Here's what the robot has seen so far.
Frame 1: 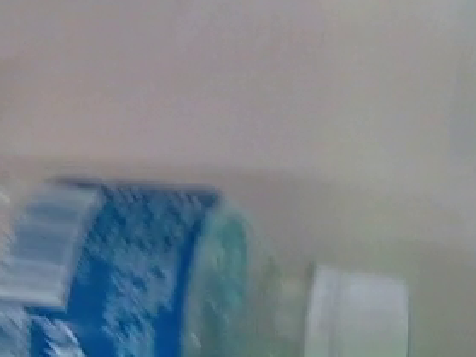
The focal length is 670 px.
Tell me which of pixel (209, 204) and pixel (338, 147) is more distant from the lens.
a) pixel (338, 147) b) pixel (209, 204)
a
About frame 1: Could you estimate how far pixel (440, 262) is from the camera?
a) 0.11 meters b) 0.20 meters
b
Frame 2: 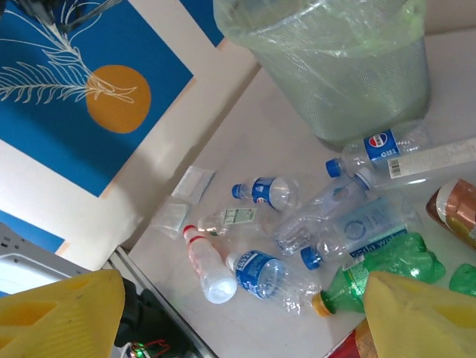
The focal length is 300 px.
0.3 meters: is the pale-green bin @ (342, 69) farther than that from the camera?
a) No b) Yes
b
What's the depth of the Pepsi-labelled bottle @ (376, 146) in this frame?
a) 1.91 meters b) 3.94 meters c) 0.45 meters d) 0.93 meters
c
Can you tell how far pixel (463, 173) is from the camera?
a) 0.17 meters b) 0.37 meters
b
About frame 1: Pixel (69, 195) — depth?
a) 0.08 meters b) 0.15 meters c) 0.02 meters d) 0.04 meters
b
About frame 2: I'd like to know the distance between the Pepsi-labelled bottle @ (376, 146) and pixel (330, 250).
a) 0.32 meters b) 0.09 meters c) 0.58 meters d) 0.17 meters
d
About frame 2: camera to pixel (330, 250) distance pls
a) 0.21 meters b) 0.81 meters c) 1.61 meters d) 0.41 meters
d
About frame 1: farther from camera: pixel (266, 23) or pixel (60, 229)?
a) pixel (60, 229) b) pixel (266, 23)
b
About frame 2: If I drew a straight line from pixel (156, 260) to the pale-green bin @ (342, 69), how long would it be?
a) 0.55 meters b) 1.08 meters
a
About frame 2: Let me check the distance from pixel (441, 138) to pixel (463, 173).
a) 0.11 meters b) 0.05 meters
a
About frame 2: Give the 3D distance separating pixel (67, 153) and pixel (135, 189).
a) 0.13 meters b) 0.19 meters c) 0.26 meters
b
